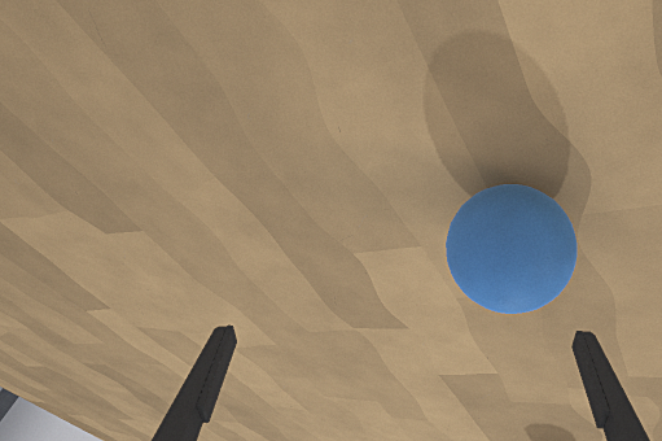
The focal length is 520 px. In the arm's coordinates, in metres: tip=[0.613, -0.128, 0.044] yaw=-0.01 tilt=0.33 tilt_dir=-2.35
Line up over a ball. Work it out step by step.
Ball: pixel (511, 248)
Spot straight below the gripper: (494, 11)
Gap right in the image ≈ 0.023 m
Gap up in the image ≈ -0.072 m
Image right, in the arm's axes = (cos(yaw), sin(yaw)) = (cos(-0.01), sin(-0.01)) = (1.000, -0.010)
Image up, in the arm's axes = (-sin(yaw), cos(yaw)) = (0.010, 1.000)
Move = gap right × image right + gap up × image up = 0.023 × (1.000, -0.010) + (-0.072) × (0.010, 1.000) = (0.022, -0.072) m
Target = tip + move = (0.613, -0.128) + (0.022, -0.072) = (0.635, -0.200) m
Length of the move = √(0.022² + (-0.072)²) = 0.075 m
Lined up before moving (within 0.02 m)? 0.075 ≥ 0.02, so no
